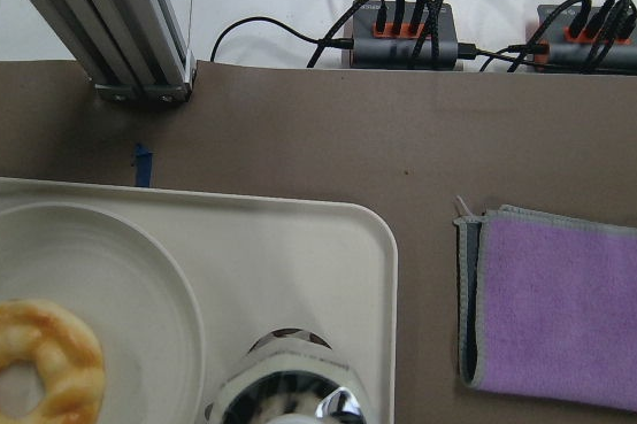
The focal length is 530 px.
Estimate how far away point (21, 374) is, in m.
0.333
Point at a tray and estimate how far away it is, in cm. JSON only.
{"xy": [289, 252], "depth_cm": 36.1}
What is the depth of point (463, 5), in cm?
52.2
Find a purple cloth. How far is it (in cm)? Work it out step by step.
Position in the image: (554, 309)
Edges: (549, 214), (549, 398)
Apparent size = 398 - 214 = 184 px
Physical size ~ 11.7 cm
Distance = focal length * physical size / apparent size = 530 * 11.7 / 184 = 33.7 cm
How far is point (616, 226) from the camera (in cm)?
35.6
